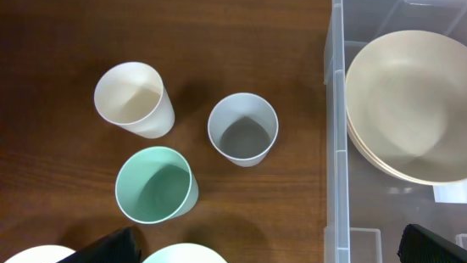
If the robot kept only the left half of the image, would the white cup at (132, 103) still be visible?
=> yes
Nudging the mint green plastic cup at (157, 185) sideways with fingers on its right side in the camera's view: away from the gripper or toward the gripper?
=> away from the gripper
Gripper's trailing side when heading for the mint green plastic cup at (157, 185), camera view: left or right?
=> right
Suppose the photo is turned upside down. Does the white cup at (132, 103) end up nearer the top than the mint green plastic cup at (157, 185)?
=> no
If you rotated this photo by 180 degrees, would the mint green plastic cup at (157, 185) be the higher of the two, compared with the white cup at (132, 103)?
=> yes
